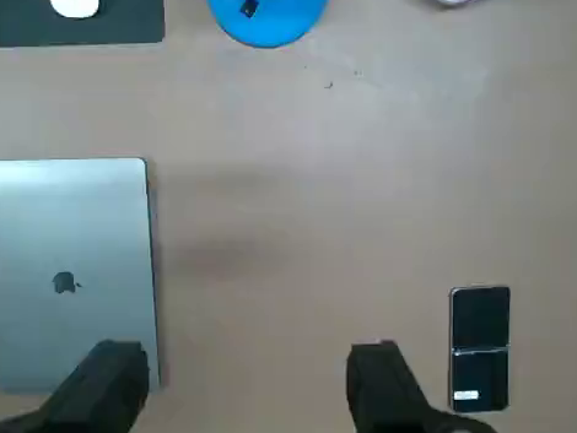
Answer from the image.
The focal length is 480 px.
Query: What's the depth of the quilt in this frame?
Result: I can't find the quilt in this picture.
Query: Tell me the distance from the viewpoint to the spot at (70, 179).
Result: 56.8 cm
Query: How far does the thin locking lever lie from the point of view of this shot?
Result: I can't see the thin locking lever here.
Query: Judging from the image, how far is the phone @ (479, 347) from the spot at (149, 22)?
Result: 57.4 cm
